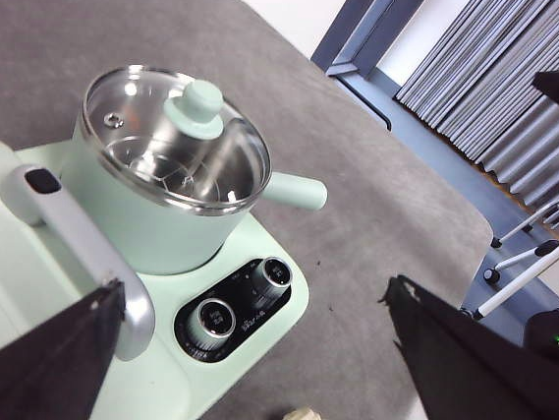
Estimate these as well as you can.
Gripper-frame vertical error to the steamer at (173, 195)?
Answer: 4.3 cm down
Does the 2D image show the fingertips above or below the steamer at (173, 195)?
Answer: below
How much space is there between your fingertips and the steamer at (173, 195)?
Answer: about 19.2 cm
